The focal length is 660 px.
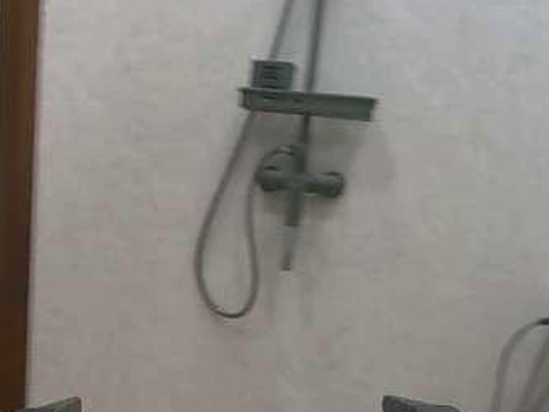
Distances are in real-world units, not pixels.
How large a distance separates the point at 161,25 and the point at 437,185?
2.222 ft

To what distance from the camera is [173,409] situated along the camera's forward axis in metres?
1.502

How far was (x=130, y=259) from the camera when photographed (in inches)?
58.49

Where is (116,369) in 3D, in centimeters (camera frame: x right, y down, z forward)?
(-37.4, 38.8, 150.7)

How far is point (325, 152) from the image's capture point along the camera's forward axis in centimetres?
143.1

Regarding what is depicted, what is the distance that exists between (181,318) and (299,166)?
1.441 feet

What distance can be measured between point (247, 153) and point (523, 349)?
70.9 cm

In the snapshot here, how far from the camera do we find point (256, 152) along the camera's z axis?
1438mm

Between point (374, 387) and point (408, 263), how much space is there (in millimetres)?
287

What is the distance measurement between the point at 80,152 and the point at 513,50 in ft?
3.064

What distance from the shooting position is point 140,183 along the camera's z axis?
4.823 ft

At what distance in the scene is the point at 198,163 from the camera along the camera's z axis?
1455 mm

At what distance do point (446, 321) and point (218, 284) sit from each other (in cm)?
49.9

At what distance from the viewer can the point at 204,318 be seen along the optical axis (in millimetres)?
1480

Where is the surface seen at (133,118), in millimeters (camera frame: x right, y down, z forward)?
(-316, -193, 1460)

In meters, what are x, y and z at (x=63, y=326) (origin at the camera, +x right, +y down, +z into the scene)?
(-0.503, 0.287, 1.511)

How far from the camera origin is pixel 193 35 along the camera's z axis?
1436 mm

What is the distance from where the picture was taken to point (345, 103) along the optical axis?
1.324 m
